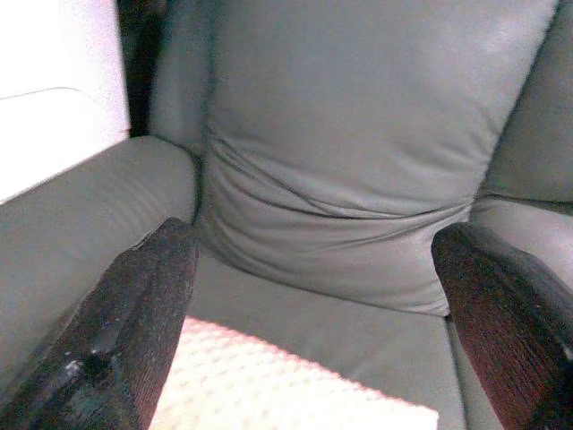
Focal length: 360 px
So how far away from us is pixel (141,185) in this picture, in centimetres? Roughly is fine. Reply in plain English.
Pixel (141,185) is at a depth of 64 centimetres.
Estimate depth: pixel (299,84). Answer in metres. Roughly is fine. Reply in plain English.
The z-distance from the camera to pixel (299,84) is 0.56 metres.
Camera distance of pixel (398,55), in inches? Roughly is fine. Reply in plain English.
Seen from the camera, pixel (398,55) lies at a depth of 20 inches.
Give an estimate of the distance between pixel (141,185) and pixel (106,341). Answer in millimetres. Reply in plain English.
Pixel (141,185) and pixel (106,341) are 628 millimetres apart.
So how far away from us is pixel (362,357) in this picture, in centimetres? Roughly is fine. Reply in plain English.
Along the camera's viewing axis, pixel (362,357) is 53 centimetres out.
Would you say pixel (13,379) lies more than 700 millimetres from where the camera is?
nope
